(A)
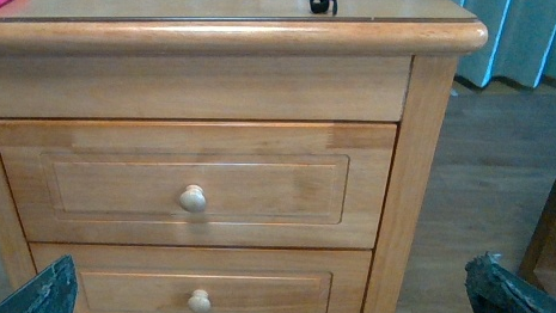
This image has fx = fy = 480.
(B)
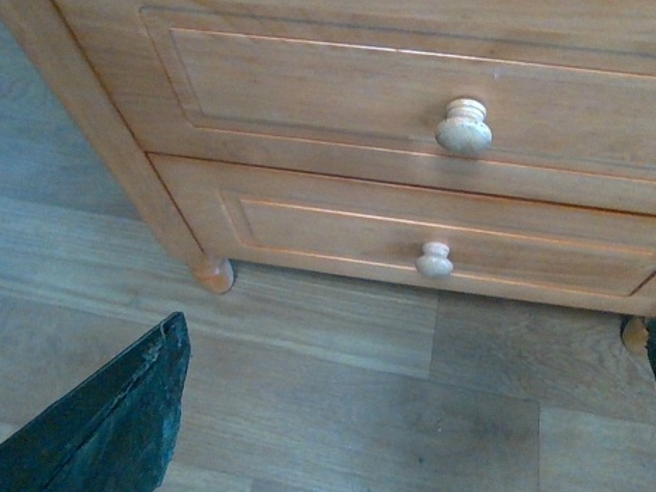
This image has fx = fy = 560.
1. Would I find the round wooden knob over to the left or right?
right
